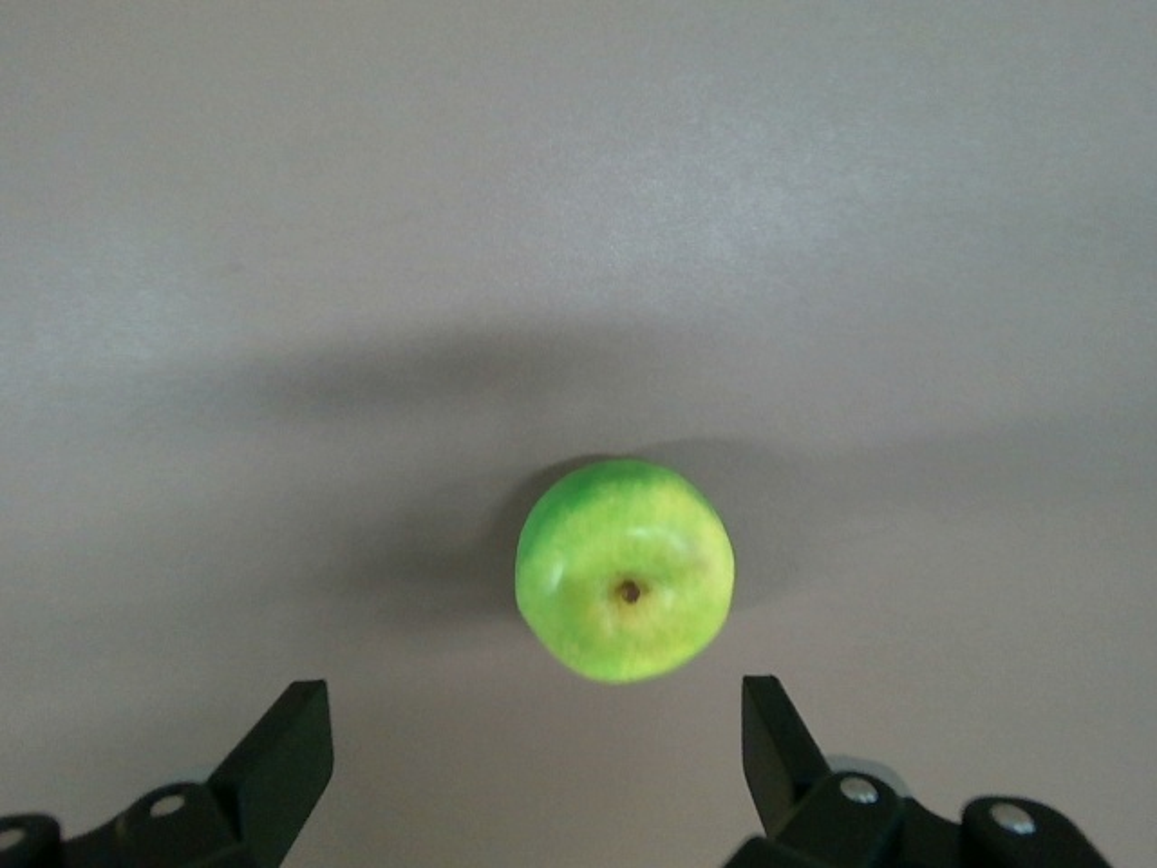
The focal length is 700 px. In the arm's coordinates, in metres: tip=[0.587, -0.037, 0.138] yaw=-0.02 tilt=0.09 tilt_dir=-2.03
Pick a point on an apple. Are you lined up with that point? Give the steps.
Apple: pixel (626, 568)
Where the gripper would land: (559, 557)
Error right in the picture ≈ 0.023 m
Error up in the picture ≈ -0.004 m
Picture right, in the arm's axes = (cos(yaw), sin(yaw)) = (cos(-0.02), sin(-0.02)) = (1.000, -0.020)
Picture up, in the arm's axes = (-sin(yaw), cos(yaw)) = (0.020, 1.000)
Move = error right × picture right + error up × picture up = 0.023 × (1.000, -0.020) + (-0.004) × (0.020, 1.000) = (0.023, -0.004) m
Goal = tip + move = (0.587, -0.037) + (0.023, -0.004) = (0.610, -0.041) m
Distance to move = √(0.023² + (-0.004)²) = 0.023 m
Lined up (within 0.02 m)? 0.023 ≥ 0.02, so no
